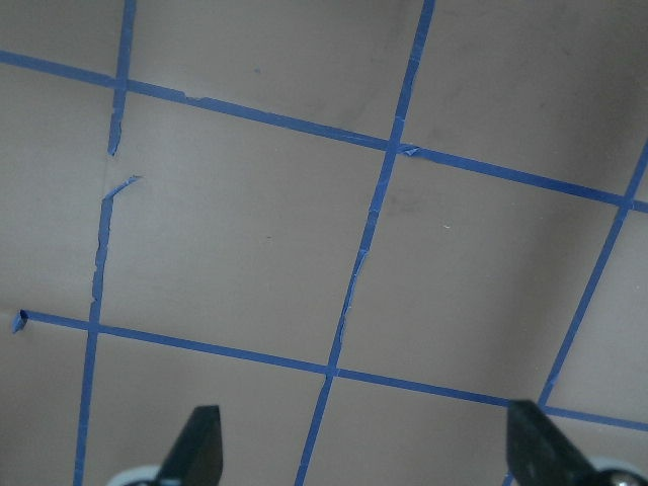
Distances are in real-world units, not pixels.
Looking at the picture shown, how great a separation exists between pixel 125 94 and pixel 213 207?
0.398 feet

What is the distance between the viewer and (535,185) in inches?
17.50

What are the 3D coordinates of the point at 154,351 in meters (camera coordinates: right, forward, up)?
(-0.174, 0.479, -0.109)

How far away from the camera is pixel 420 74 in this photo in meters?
0.411

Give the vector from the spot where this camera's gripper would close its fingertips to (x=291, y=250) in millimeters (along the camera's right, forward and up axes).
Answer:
(-45, 293, 52)

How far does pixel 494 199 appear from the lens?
44.7 centimetres

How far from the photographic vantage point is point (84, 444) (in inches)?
20.03

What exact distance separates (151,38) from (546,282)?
433mm

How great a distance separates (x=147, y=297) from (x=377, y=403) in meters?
0.264

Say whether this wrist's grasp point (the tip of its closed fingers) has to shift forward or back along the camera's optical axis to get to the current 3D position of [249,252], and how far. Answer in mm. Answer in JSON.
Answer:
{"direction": "forward", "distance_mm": 292}

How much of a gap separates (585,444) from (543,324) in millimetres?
170

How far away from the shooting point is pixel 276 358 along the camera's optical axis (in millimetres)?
487

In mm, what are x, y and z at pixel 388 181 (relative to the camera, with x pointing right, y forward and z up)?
(59, 438, 59)

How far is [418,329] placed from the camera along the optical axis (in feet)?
1.588

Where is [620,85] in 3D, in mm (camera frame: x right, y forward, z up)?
(265, 420, 143)

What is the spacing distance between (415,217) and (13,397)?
45.4 centimetres

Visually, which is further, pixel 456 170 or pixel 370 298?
pixel 370 298

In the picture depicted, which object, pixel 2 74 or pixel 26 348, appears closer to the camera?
pixel 2 74

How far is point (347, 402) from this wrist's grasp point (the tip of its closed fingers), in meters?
0.364

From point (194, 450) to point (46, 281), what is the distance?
1.344ft

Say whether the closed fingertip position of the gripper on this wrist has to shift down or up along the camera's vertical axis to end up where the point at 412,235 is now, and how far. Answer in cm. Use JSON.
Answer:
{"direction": "up", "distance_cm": 6.7}

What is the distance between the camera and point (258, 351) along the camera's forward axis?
0.484 meters

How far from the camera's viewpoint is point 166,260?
0.451m

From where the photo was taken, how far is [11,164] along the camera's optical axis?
41.9cm

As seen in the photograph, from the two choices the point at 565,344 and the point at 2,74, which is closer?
the point at 2,74
